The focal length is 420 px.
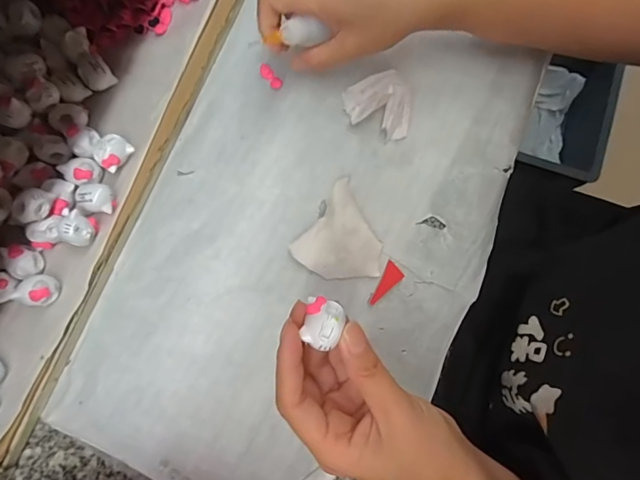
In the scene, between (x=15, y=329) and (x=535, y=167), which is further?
(x=535, y=167)

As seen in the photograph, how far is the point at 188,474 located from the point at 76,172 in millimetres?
227

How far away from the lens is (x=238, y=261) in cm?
31.7

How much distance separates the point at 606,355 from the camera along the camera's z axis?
0.788 ft

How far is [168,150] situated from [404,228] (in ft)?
0.63

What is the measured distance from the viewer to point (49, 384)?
0.30m

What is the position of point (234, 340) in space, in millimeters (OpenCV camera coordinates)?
(-62, 73, 306)

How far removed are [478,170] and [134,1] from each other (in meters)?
0.30

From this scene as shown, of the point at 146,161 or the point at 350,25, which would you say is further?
the point at 146,161

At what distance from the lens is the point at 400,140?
332 millimetres

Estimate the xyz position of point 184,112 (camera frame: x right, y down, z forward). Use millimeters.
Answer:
(-106, -100, 329)

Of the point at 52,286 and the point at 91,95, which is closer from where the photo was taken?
the point at 52,286

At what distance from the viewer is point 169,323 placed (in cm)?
30.9

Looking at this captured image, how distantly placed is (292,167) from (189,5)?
160mm

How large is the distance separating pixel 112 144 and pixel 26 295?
0.12 metres

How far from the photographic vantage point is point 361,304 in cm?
31.2

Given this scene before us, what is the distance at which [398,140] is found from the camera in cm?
33.2

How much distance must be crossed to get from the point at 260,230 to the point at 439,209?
0.457ft

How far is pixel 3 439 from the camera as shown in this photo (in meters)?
0.28

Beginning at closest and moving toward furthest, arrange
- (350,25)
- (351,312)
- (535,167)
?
(350,25) < (351,312) < (535,167)

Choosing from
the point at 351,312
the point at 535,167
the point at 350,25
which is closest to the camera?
the point at 350,25

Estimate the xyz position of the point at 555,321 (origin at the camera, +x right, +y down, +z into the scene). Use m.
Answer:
(0.163, 0.056, 0.287)

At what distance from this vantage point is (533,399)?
0.861 ft
